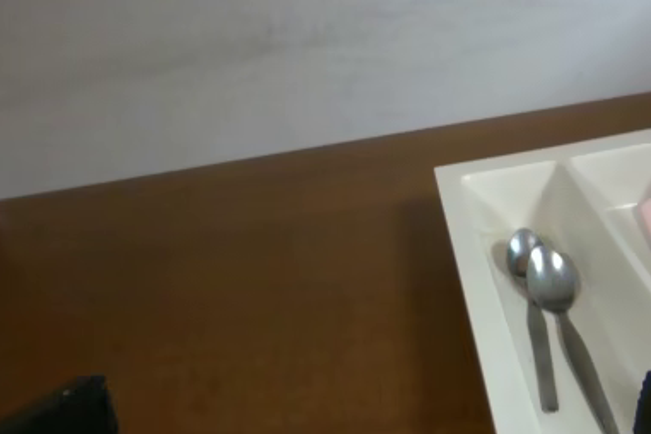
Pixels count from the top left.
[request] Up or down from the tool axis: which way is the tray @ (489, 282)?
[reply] down
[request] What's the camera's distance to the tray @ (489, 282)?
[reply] around 29.7 cm
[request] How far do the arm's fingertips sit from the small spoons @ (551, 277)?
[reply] around 26.9 cm
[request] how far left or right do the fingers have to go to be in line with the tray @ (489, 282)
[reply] 5.8 cm to the right
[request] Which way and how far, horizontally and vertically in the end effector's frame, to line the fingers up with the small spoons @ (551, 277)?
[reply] 10.5 cm to the right, 11.8 cm down
